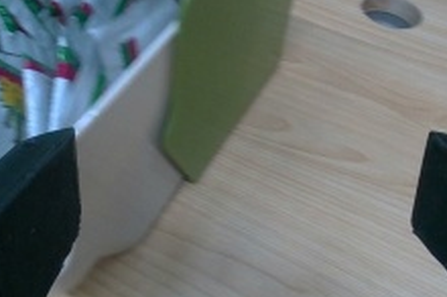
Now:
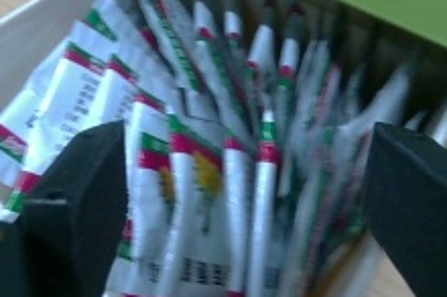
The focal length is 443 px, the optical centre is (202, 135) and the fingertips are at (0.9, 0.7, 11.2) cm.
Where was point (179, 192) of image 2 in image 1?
out of view
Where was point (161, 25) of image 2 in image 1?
out of view
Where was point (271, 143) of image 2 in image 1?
[64, 63]
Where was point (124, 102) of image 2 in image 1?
out of view
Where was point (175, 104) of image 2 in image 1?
out of view
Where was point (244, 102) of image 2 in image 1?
[52, 36]
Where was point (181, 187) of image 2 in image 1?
out of view
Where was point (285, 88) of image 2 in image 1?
[76, 18]
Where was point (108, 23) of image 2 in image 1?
out of view
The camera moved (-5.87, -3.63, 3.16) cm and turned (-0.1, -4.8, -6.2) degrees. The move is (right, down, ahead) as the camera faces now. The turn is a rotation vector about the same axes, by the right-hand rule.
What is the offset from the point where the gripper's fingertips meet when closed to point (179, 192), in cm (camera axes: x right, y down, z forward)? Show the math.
In image 1: out of view, so can't triangulate
Depth by eye ≈ 13.8 cm
Right of the camera = (x - centre x) · depth / focal length = (179 - 202) · 13.8 / 443 = -0.7 cm
Down from the camera = (y - centre y) · depth / focal length = (192 - 135) · 13.8 / 443 = 1.8 cm
From the fingertips = (right, down, depth) - fingertips = (-0.7, 1.8, 13.8) - (0.9, 0.7, 11.2) = (-1.6, 1.1, 2.6) cm
Would the fingertips close on that exact spot? no
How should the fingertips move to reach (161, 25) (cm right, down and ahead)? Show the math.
In image 1: out of view, so can't triangulate
Depth by eye ≈ 17.4 cm
Right of the camera = (x - centre x) · depth / focal length = (161 - 202) · 17.4 / 443 = -1.6 cm
Down from the camera = (y - centre y) · depth / focal length = (25 - 135) · 17.4 / 443 = -4.3 cm
From the fingertips = (right, down, depth) - fingertips = (-1.6, -4.3, 17.4) - (0.9, 0.7, 11.2) = (-2.5, -5.0, 6.2) cm
Would the fingertips close on that exact spot? no
